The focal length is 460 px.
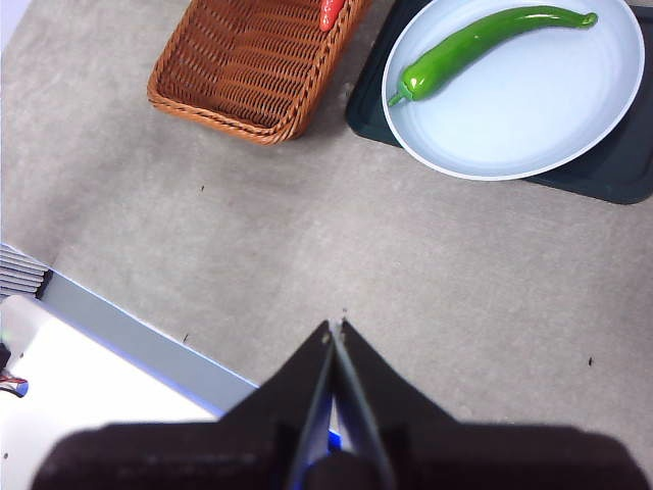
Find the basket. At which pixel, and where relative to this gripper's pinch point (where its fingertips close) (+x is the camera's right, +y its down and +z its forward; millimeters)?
(246, 72), offset (-95, -210, 364)

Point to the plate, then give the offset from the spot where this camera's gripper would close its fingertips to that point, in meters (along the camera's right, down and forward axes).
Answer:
[530, 111], offset (0.160, -0.134, 0.244)

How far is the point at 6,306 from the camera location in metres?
0.54

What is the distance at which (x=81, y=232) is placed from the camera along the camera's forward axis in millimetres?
538

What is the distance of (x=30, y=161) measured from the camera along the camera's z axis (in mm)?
609

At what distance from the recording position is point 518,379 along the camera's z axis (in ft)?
1.10

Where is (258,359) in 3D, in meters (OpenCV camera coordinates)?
(-0.068, 0.104, 0.412)

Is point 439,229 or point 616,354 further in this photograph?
point 439,229

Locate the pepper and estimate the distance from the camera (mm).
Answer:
(481, 44), 390 mm

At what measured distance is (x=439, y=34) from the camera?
40.9cm

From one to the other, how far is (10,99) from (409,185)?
2.019 feet

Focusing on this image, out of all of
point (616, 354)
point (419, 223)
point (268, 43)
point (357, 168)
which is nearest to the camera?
point (616, 354)

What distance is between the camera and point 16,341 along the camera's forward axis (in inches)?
20.15

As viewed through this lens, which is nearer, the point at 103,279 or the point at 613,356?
the point at 613,356

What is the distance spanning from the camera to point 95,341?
0.48 metres

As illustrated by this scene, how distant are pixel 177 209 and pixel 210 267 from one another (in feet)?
0.28

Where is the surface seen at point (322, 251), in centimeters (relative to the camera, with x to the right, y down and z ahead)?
(-1.1, 0.7, 41.9)

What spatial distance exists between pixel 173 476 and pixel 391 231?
0.36 meters

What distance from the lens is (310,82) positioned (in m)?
0.40

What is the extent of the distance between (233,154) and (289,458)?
44.9 centimetres
